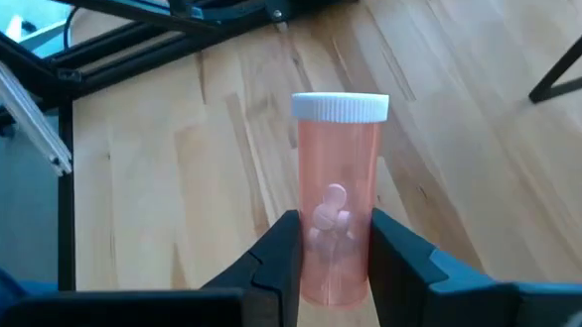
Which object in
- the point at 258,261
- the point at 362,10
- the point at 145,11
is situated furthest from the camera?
the point at 362,10

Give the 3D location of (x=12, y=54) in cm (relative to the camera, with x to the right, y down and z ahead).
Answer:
(-31.0, -12.1, 36.9)

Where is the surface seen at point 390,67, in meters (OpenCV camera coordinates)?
(0.112, -0.107, 0.357)

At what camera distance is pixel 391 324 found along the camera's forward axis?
76mm

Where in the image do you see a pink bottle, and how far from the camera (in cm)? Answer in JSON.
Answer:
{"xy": [338, 199], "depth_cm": 8.9}

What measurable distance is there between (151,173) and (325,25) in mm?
276

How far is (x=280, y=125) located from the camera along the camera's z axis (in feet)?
1.19

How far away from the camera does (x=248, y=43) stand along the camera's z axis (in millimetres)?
413

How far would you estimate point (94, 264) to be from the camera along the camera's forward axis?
35.9 centimetres

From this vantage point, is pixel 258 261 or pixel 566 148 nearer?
pixel 258 261

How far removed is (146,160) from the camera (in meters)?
0.39

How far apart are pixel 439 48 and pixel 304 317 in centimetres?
31.7

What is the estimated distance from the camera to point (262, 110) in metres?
0.38

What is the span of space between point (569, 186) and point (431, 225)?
0.416 feet

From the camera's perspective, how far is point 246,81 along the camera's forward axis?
0.39 m

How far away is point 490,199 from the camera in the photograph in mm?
289

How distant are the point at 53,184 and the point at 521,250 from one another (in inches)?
20.82

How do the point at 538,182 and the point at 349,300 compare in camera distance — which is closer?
the point at 349,300
